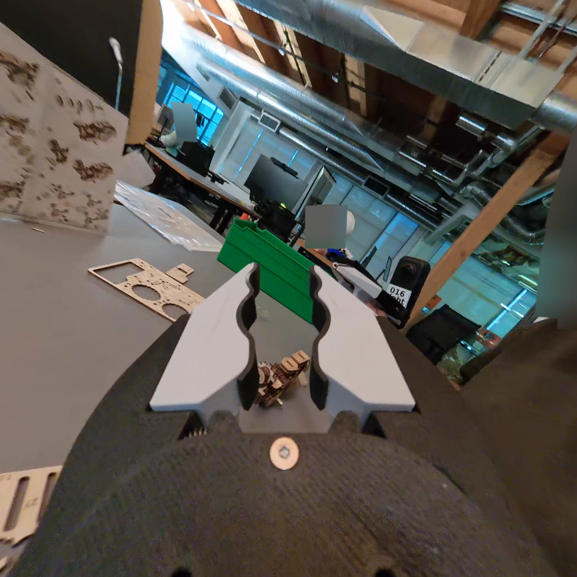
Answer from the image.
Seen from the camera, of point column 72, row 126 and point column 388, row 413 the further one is point column 72, row 126.
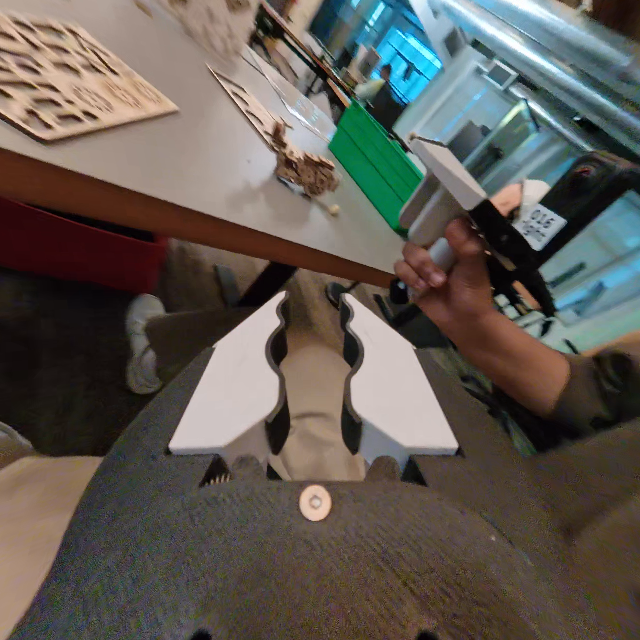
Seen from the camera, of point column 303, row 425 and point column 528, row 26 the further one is point column 528, row 26.
